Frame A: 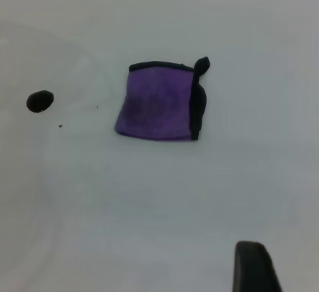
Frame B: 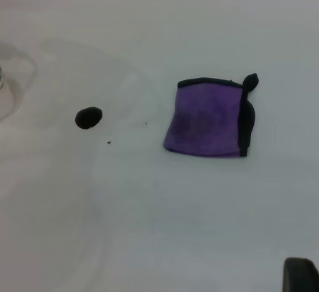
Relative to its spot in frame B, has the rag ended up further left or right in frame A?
left
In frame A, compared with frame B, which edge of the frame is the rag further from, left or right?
right
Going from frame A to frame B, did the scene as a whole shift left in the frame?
no
